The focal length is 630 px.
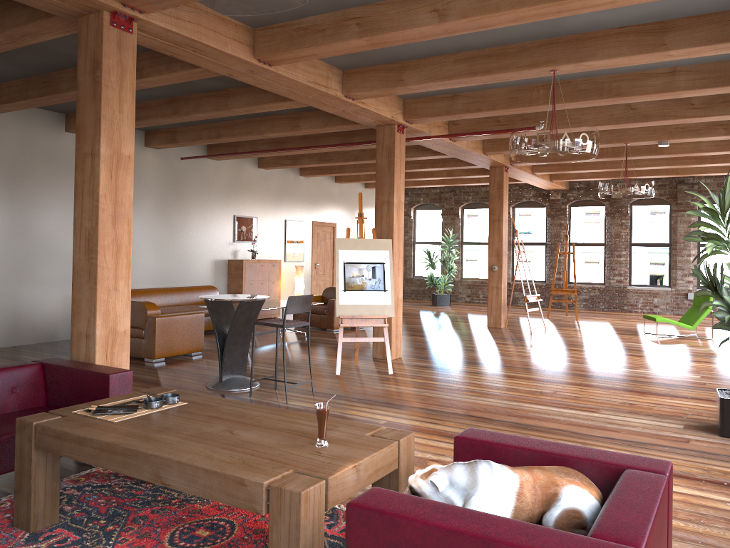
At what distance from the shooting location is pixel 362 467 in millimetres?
2576

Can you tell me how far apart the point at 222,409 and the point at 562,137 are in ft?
12.2

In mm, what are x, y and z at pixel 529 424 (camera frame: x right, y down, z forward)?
(1363, 1487, 5238)

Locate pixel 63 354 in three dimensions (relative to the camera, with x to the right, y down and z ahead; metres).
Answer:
(-3.91, 1.43, 8.19)

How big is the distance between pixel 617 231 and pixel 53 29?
1371 cm

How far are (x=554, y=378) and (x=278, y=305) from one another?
14.4ft

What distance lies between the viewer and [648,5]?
499 cm

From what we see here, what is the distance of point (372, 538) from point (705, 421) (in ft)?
14.9

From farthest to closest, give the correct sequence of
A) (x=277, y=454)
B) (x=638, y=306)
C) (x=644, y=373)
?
(x=638, y=306) → (x=644, y=373) → (x=277, y=454)

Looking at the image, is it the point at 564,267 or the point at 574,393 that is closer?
the point at 574,393

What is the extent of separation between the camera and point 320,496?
2319 mm

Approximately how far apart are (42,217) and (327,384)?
5325mm

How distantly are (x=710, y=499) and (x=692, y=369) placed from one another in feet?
15.5

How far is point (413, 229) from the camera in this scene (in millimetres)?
18503

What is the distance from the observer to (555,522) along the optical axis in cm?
222

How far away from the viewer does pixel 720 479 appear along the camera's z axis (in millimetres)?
4014

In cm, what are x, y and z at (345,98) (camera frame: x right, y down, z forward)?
(-22, -162, 699)

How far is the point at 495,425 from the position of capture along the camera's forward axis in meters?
5.17

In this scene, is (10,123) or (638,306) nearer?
(10,123)

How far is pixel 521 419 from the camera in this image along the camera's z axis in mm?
5368

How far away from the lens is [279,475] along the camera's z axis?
239 cm

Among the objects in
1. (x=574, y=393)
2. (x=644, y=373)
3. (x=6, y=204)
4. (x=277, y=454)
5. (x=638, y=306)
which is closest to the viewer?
(x=277, y=454)

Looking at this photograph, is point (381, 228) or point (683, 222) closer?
point (381, 228)
